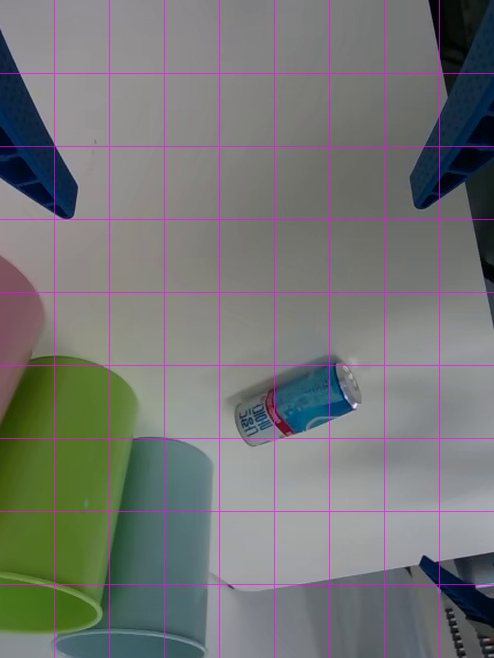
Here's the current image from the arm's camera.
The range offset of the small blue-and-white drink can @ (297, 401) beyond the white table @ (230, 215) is 10.0 centimetres.
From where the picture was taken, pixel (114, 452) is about 45.3 centimetres away.
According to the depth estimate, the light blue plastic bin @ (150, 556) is 47.2 centimetres from the camera.
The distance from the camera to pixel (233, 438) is 58.9 centimetres.
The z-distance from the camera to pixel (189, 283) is 41.4 centimetres.
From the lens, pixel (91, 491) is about 40.7 centimetres away.
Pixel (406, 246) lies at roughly 38.1 centimetres from the camera.
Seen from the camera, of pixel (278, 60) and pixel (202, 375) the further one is pixel (202, 375).
